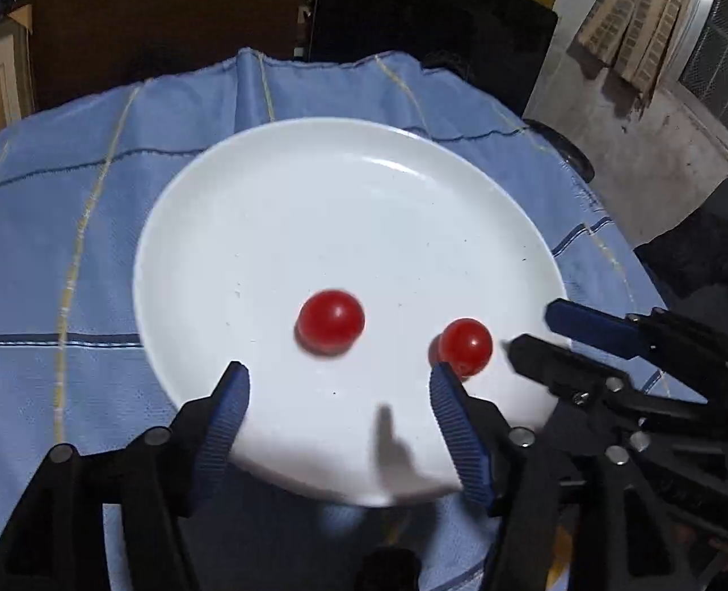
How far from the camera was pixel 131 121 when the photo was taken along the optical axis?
0.244 metres

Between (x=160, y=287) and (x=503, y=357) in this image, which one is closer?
(x=160, y=287)

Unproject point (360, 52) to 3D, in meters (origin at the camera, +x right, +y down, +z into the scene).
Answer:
(0.003, -0.760, 0.902)

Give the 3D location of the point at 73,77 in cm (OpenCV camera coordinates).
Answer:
(-83.0, -63.0, 58.7)

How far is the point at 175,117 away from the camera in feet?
0.850

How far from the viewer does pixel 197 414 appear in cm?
8.2

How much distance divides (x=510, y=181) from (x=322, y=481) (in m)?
0.314

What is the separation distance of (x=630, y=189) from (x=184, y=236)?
1.521 meters

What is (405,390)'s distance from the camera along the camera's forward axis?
6.99 inches

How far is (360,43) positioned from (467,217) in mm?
956

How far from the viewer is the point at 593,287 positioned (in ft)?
0.777

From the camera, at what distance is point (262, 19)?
2.484ft

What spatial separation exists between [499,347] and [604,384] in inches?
3.98

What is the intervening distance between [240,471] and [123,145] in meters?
0.273

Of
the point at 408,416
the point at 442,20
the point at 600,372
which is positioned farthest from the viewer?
the point at 442,20

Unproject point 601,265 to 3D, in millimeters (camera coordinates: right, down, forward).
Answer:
(229, -26, 277)

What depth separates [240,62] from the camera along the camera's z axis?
1.007 feet

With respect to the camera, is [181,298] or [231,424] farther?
[181,298]

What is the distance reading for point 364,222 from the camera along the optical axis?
0.761 ft

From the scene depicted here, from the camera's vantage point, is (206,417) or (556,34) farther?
(556,34)

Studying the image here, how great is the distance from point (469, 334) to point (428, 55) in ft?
3.806

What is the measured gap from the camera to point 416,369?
0.607 feet

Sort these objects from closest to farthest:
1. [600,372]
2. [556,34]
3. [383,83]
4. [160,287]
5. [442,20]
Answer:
[600,372]
[160,287]
[383,83]
[442,20]
[556,34]
